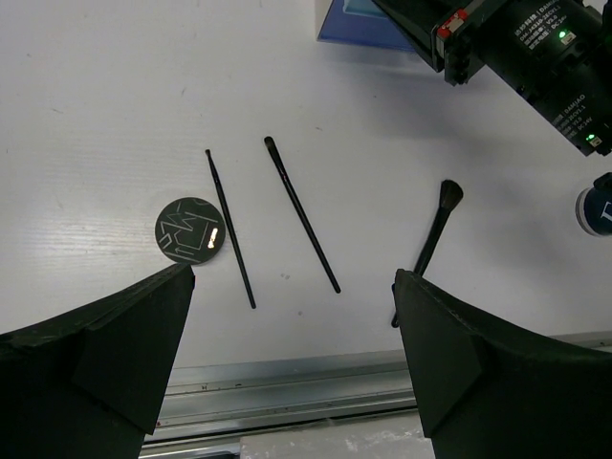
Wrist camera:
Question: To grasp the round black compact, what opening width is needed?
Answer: 6.1cm

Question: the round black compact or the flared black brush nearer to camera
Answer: the round black compact

